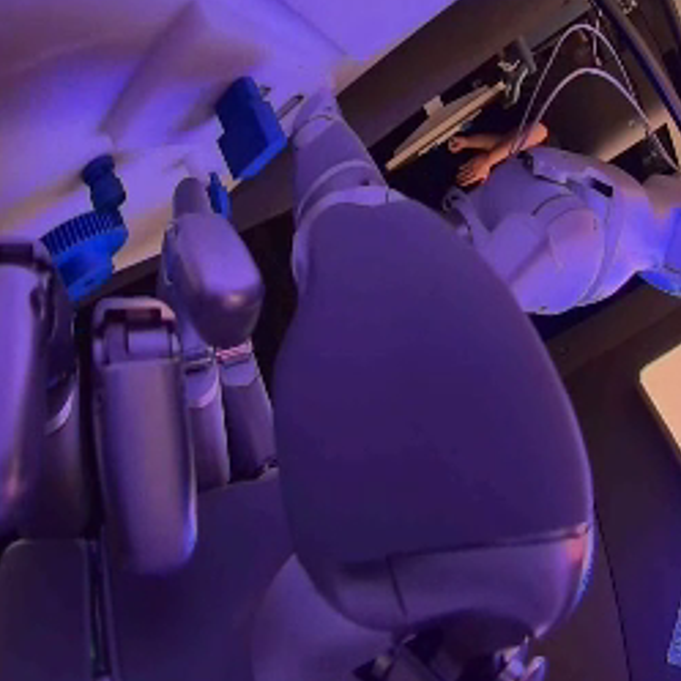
Measured from the camera, the spot at x=91, y=36 is 2.5 inches away.
Relative to the camera, the spot at x=143, y=132 sits at a depth of 4.1 inches.
The Euclidean distance from the spot at x=56, y=80 to the spot at x=376, y=20 measures 5.2 inches.
Along the camera's viewing axis, the spot at x=56, y=80 is 2.6 inches out.
From the lens, the spot at x=376, y=20 is about 5.5 inches away.
Of the spot at x=168, y=69 and the spot at x=261, y=42, the more distant from the viewpoint is the spot at x=261, y=42.
